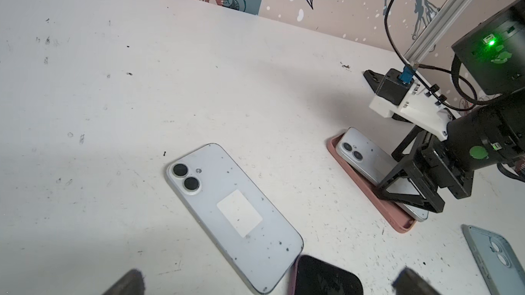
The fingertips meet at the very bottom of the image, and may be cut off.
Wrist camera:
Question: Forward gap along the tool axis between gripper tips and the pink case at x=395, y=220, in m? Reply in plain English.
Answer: The gripper's remaining advance to be level with the pink case at x=395, y=220 is 0.185 meters.

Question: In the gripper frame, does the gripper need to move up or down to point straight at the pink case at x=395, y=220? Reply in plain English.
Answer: To aim directly at the pink case at x=395, y=220, the end effector must shift, in its own frame, down.

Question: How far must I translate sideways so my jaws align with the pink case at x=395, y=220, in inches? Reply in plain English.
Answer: Measured left/right from the fingertips, the pink case at x=395, y=220 sits 6.5 inches right.

